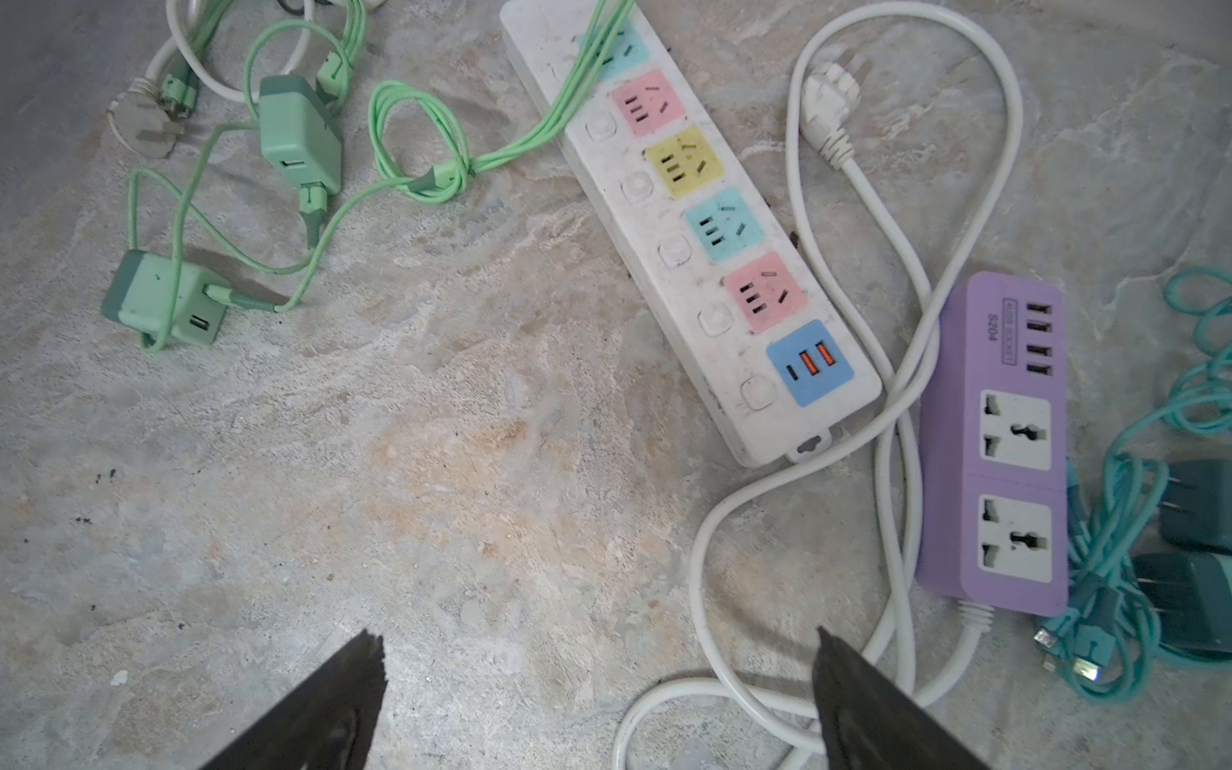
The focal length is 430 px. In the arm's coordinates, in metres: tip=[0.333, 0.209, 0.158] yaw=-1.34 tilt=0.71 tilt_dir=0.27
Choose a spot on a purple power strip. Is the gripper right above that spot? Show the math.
Purple power strip: pixel (992, 453)
Where the gripper would land: (597, 583)
Offset right in the picture ≈ 0.198 m
Offset up in the picture ≈ 0.061 m
Picture right, in the arm's axes = (cos(yaw), sin(yaw)) = (cos(-1.34), sin(-1.34)) = (0.229, -0.973)
Picture up, in the arm's axes = (-sin(yaw), cos(yaw)) = (0.973, 0.229)
Move = offset right × picture right + offset up × picture up = 0.198 × (0.229, -0.973) + 0.061 × (0.973, 0.229) = (0.105, -0.179) m
New position = tip + move = (0.333, 0.209) + (0.105, -0.179) = (0.438, 0.030) m
Distance to move = √(0.105² + (-0.179)²) = 0.208 m
Lined up (within 0.02 m)? 0.208 ≥ 0.02, so no
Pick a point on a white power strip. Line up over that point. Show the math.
White power strip: pixel (686, 220)
Where the gripper would land: (597, 583)
Offset right in the picture ≈ 0.050 m
Offset up in the picture ≈ 0.182 m
Picture right, in the arm's axes = (cos(yaw), sin(yaw)) = (cos(-1.34), sin(-1.34)) = (0.229, -0.973)
Picture up, in the arm's axes = (-sin(yaw), cos(yaw)) = (0.973, 0.229)
Move = offset right × picture right + offset up × picture up = 0.050 × (0.229, -0.973) + 0.182 × (0.973, 0.229) = (0.189, -0.007) m
New position = tip + move = (0.333, 0.209) + (0.189, -0.007) = (0.522, 0.202) m
Distance to move = √(0.189² + (-0.007)²) = 0.189 m
Lined up before the move (within 0.02 m)? 0.189 ≥ 0.02, so no
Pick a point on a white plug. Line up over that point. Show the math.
White plug: pixel (831, 100)
Where the gripper would land: (597, 583)
Offset right in the picture ≈ 0.141 m
Offset up in the picture ≈ 0.260 m
Picture right, in the arm's axes = (cos(yaw), sin(yaw)) = (cos(-1.34), sin(-1.34)) = (0.229, -0.973)
Picture up, in the arm's axes = (-sin(yaw), cos(yaw)) = (0.973, 0.229)
Move = offset right × picture right + offset up × picture up = 0.141 × (0.229, -0.973) + 0.260 × (0.973, 0.229) = (0.285, -0.078) m
New position = tip + move = (0.333, 0.209) + (0.285, -0.078) = (0.618, 0.131) m
Distance to move = √(0.285² + (-0.078)²) = 0.295 m
Lined up before the move (within 0.02 m)? 0.295 ≥ 0.02, so no
